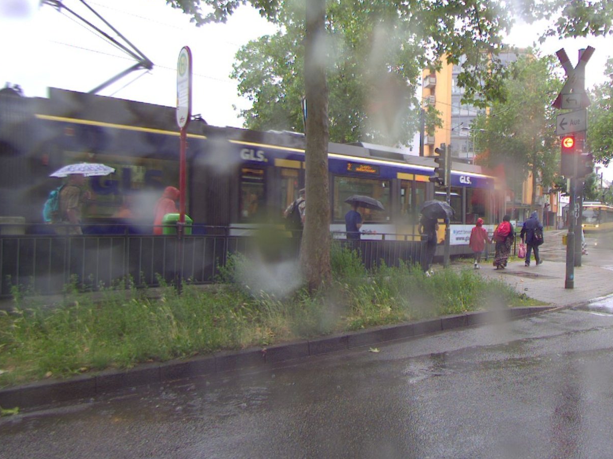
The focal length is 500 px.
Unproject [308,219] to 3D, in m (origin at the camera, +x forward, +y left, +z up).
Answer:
(7.07, -0.05, 0.14)

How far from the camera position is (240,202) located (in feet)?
37.4

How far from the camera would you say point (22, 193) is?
29.3 ft

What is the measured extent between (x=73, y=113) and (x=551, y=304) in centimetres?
884

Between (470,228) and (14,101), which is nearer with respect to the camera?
(14,101)

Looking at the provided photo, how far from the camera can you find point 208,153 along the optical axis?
10.7 metres

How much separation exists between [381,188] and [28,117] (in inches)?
330

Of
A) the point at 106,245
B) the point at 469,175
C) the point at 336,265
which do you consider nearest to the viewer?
the point at 106,245

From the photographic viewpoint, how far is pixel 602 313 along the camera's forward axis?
22.8 feet

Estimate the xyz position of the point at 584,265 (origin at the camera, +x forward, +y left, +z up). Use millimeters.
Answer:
(13586, -8089, -1029)

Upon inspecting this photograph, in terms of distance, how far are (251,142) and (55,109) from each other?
373 centimetres

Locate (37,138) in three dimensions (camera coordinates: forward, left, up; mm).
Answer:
(8980, 4398, 1472)

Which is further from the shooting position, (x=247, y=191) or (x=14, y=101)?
(x=247, y=191)

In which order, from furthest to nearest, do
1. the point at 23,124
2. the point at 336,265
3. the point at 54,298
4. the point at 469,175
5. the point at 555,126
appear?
1. the point at 469,175
2. the point at 555,126
3. the point at 23,124
4. the point at 336,265
5. the point at 54,298

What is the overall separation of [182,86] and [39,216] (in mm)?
2583

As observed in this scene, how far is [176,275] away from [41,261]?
1.70 metres

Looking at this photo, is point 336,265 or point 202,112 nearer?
point 336,265

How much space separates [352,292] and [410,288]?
50.0 inches

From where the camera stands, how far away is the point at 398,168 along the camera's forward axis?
1426 cm

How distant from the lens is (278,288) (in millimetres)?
6889

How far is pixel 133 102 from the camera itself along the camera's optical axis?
10100 millimetres

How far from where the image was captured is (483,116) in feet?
162

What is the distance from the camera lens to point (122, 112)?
9905 mm
